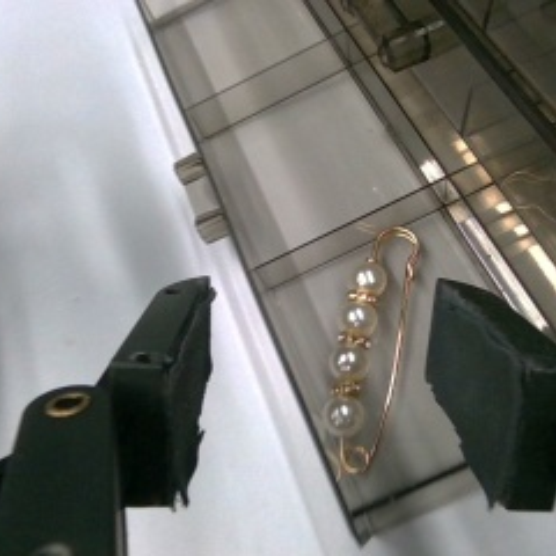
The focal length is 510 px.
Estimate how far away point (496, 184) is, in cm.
16.4
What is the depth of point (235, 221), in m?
0.186
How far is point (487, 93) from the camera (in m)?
0.117
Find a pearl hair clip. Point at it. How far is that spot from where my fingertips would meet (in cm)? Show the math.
Where the fingertips would meet: pixel (310, 307), depth ~ 11.2 cm
Pearl hair clip: pixel (344, 413), depth ~ 14.9 cm
Forward = object depth - fingertip depth = 14.9 - 11.2 = 3.7 cm
Right of the fingertips ~ 1.3 cm
Down from the fingertips ~ 3.4 cm
Total distance = sqrt(forward**2 + right**2 + down**2) = sqrt(3.7**2 + 1.3**2 + 3.4**2) = 5.2 cm
